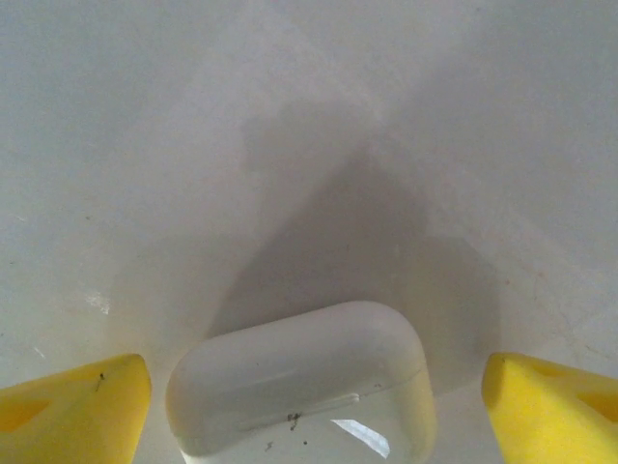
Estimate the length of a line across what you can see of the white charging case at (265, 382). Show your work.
Real size ≈ 5.8 cm
Opposite edges: (169, 382), (429, 382)
Size in pixels = 429 − 169 = 260 px
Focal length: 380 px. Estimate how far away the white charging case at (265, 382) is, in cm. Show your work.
Depth = focal length × real size / size in pixels = 380 × 5.8 / 260 = 8.5 cm
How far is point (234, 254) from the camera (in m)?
0.093
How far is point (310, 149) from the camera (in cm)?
8.8
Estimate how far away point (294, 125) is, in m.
0.087
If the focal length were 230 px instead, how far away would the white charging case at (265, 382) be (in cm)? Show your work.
Depth = focal length × real size / size in pixels = 230 × 5.8 / 260 = 5.1 cm
